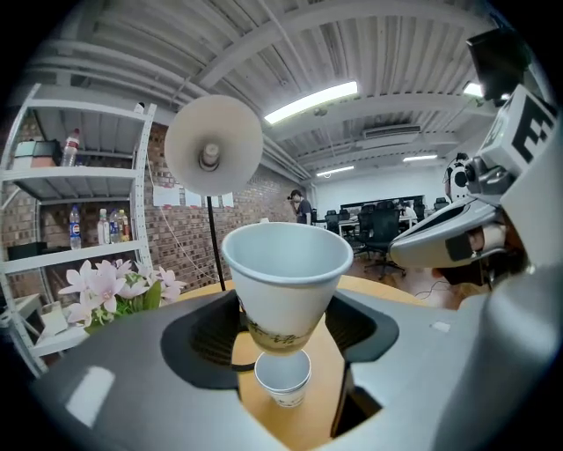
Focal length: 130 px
Operator: Where in the image can you see the large paper cup?
Robot: [286, 263]
Operator: how far the surface at [294, 262] from the surface at [285, 166]
No need to be exact.
Robot: about 12 feet
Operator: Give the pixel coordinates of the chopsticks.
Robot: not in frame
Operator: how far away is the surface at [278, 206] from the camera in this shot
No need to be exact.
Robot: about 11 feet
